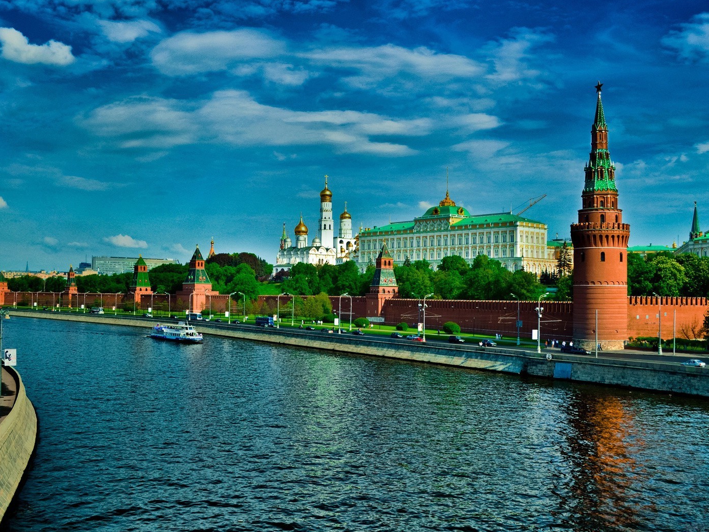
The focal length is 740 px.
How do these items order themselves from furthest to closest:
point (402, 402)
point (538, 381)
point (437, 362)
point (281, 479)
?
point (437, 362), point (538, 381), point (402, 402), point (281, 479)

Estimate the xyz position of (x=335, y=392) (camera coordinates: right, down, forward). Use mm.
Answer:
(-1268, 8437, 49047)

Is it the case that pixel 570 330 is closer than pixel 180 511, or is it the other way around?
pixel 180 511

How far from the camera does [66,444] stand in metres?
32.8

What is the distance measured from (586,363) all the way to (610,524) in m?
31.7

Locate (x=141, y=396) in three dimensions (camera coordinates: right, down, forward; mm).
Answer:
(-13478, 8244, 46271)

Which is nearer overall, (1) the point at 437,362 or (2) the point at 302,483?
(2) the point at 302,483

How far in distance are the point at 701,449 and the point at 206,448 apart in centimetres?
2237

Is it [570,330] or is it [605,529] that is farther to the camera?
[570,330]

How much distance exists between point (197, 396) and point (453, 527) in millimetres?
26253

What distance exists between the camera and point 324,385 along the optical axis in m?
52.7

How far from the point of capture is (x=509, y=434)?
36599 mm

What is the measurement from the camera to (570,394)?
163 feet

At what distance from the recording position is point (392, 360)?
7016 cm

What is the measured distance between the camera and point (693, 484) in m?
28.7

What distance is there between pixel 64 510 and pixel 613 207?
186 feet

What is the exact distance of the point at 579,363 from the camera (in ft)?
182

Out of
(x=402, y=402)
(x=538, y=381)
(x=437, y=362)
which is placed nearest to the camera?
(x=402, y=402)

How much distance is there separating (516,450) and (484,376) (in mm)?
24947

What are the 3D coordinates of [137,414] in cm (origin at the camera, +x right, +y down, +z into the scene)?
(-1189, 814, 4016)

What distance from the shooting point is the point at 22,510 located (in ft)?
79.1

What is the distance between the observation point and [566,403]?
4591 centimetres

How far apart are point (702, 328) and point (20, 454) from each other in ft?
206
